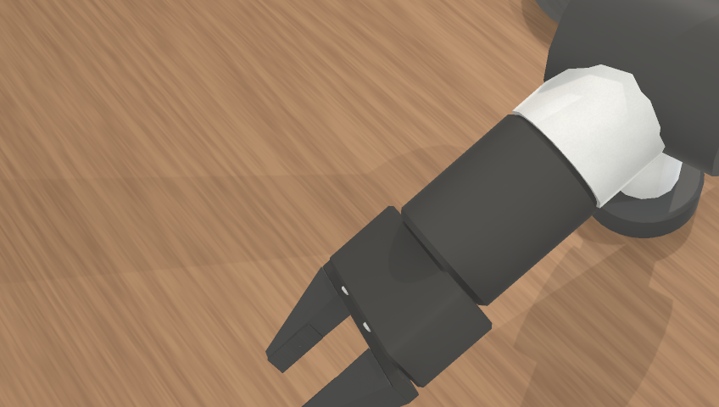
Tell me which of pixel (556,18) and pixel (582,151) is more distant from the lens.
Pixel (556,18)
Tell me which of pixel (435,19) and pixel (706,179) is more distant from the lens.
Pixel (435,19)
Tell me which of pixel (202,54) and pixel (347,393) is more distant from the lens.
Pixel (202,54)
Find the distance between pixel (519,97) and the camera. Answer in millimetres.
953 millimetres
